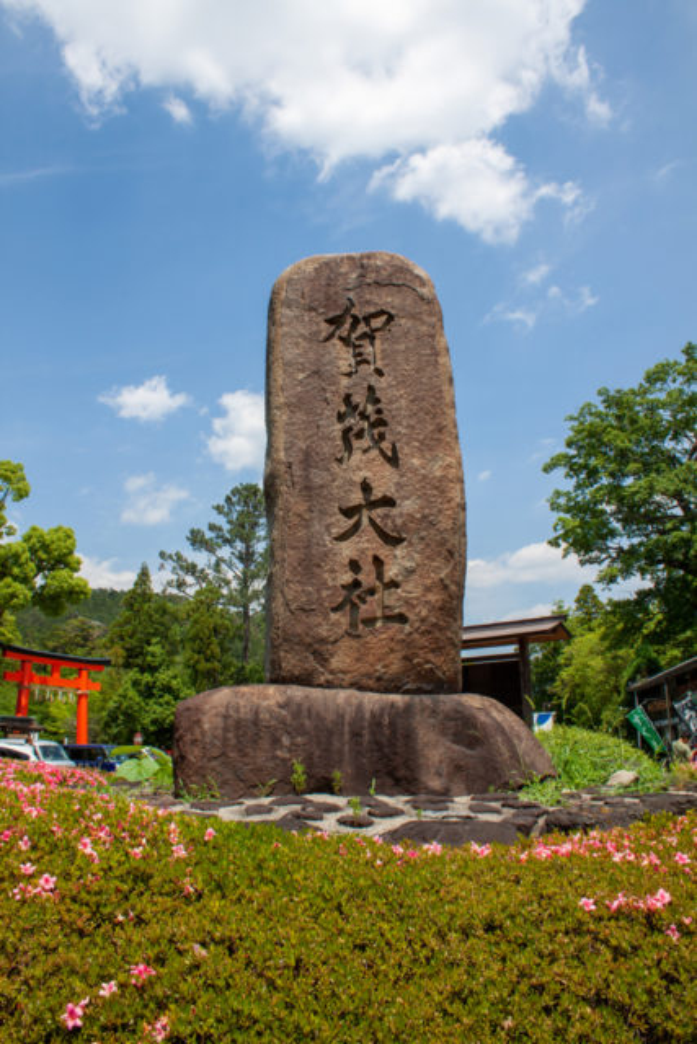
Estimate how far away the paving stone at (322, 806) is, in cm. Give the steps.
Endpoints: (305, 803), (342, 810)
Actual size ~ 21.6 cm
Size in the image = sqrt((342 - 305)**2 + (810 - 803)**2) = 38 px
Focal length ~ 740 px
Distance from the camera = focal length * actual size / size in the image = 740 * 21.6 / 38 = 420.6 cm
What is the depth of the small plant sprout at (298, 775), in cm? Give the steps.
Endpoints: (298, 760), (298, 794)
Actual size ~ 21.6 cm
Size in the image = 794 - 760 = 34 px
Distance from the camera = focal length * actual size / size in the image = 740 * 21.6 / 34 = 470.1 cm
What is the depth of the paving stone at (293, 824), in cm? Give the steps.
Endpoints: (275, 824), (317, 829)
Actual size ~ 21.4 cm
Size in the image = sqrt((317 - 275)**2 + (829 - 824)**2) = 42 px
Distance from the camera = focal length * actual size / size in the image = 740 * 21.4 / 42 = 377.0 cm
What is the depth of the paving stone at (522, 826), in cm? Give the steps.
Endpoints: (508, 821), (539, 821)
Actual size ~ 15.2 cm
Size in the image = 539 - 508 = 31 px
Distance from the camera = focal length * actual size / size in the image = 740 * 15.2 / 31 = 362.8 cm
